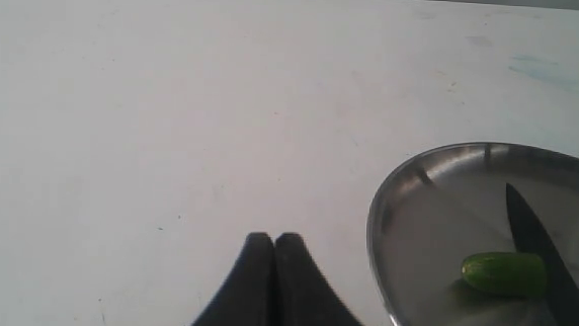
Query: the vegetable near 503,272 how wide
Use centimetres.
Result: 3 centimetres
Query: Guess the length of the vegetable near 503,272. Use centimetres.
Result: 5 centimetres
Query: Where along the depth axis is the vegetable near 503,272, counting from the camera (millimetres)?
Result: 297 millimetres
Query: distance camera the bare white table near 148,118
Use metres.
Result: 0.43 metres
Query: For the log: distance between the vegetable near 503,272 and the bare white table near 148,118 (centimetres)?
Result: 29 centimetres
